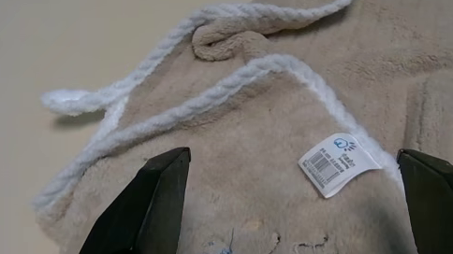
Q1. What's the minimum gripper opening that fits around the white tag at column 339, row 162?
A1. 1.1 in

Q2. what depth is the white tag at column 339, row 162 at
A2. 6.5 in

